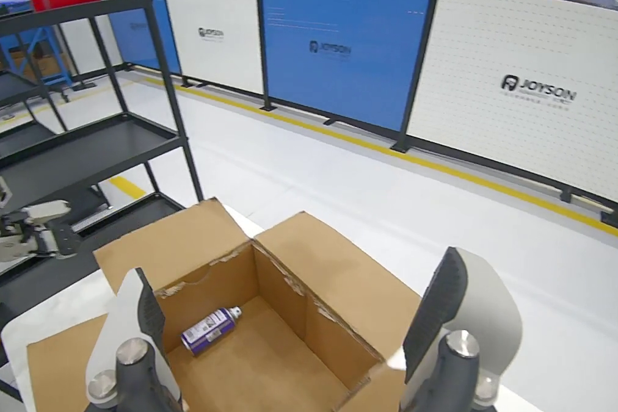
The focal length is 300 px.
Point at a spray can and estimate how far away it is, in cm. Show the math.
Location: (216, 325)
Opposite edges: (185, 346), (238, 307)
Size in the image = √((238 − 185)² + (346 − 307)²) = 66 px
Physical size ≈ 11.3 cm
Depth = focal length × physical size ÷ size in the image = 300 × 11.3 ÷ 66 = 51.4 cm
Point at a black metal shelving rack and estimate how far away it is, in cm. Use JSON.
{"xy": [64, 165], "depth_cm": 75.6}
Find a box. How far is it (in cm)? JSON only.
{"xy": [300, 372], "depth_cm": 51.6}
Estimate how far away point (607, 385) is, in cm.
105.8
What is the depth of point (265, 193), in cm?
193.6
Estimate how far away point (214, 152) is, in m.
2.324
